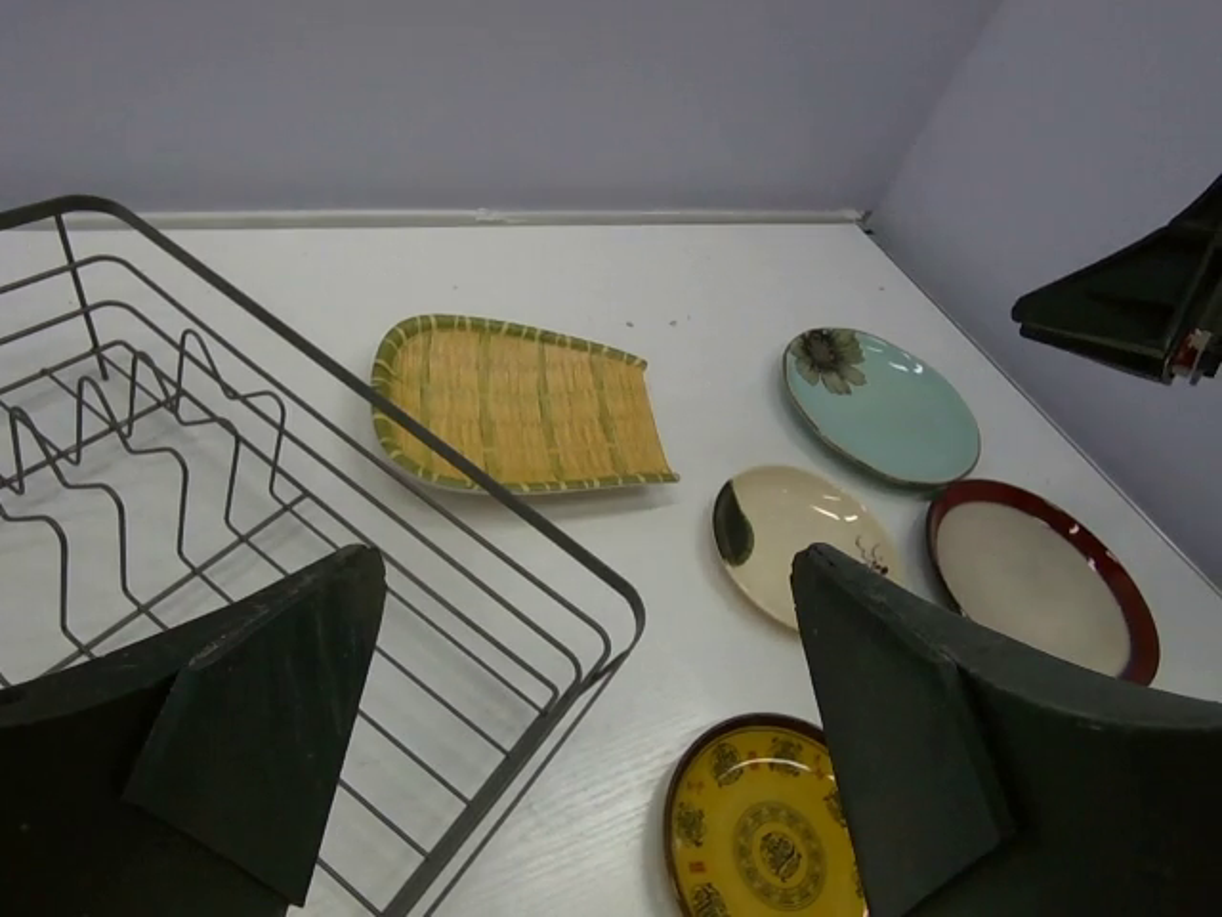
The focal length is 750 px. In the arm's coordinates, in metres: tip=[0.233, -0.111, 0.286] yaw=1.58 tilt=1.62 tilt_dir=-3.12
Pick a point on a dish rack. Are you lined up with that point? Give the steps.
Dish rack: at (159, 516)
Spot straight below the gripper: (457, 847)
Offset right in the image ≈ -0.186 m
Offset up in the image ≈ 0.176 m
Image right, in the arm's axes = (cos(yaw), sin(yaw)) = (cos(1.58), sin(1.58)) = (-0.009, 1.000)
Image up, in the arm's axes = (-sin(yaw), cos(yaw)) = (-1.000, -0.009)
Move = offset right × image right + offset up × image up = -0.186 × (-0.009, 1.000) + 0.176 × (-1.000, -0.009) = (-0.174, -0.188) m
Target = tip + move = (0.233, -0.111) + (-0.174, -0.188) = (0.059, -0.299) m
Distance to move = √((-0.174)² + (-0.188)²) = 0.256 m
Lined up (within 0.02 m)? 0.256 ≥ 0.02, so no
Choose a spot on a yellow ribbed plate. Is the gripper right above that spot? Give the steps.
Yellow ribbed plate: at (548, 409)
Spot straight below the gripper: (457, 847)
Offset right in the image ≈ 0.031 m
Offset up in the image ≈ 0.321 m
Image right, in the arm's axes = (cos(yaw), sin(yaw)) = (cos(1.58), sin(1.58)) = (-0.009, 1.000)
Image up, in the arm's axes = (-sin(yaw), cos(yaw)) = (-1.000, -0.009)
Move = offset right × image right + offset up × image up = 0.031 × (-0.009, 1.000) + 0.321 × (-1.000, -0.009) = (-0.321, 0.028) m
Target = tip + move = (0.233, -0.111) + (-0.321, 0.028) = (-0.088, -0.083) m
Distance to move = √((-0.321)² + 0.028²) = 0.322 m
Lined up (within 0.02 m)? 0.322 ≥ 0.02, so no
